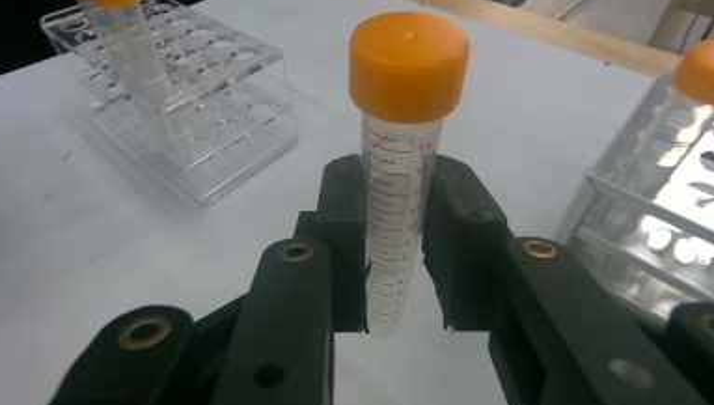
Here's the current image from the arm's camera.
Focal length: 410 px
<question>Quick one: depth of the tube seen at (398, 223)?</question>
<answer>0.089 meters</answer>
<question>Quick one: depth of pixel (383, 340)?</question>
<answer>0.193 meters</answer>
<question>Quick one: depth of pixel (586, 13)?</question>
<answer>1.905 meters</answer>
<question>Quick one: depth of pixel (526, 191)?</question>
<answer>0.253 meters</answer>
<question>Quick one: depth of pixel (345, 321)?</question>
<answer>0.083 meters</answer>
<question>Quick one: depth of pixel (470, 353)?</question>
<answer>0.188 meters</answer>
